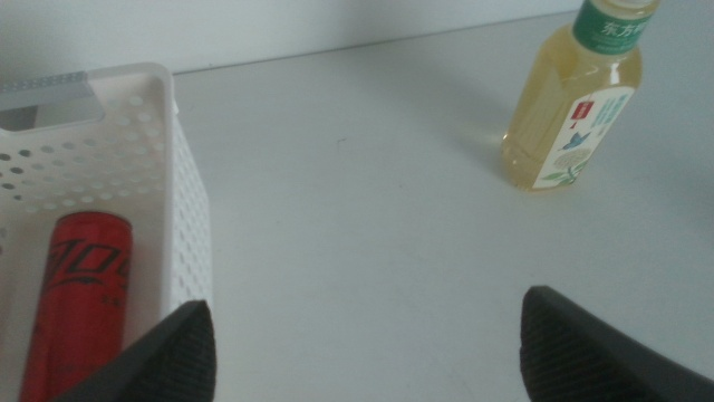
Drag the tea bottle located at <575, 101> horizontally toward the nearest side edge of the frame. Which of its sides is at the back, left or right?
left
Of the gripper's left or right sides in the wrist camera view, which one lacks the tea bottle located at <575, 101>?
left
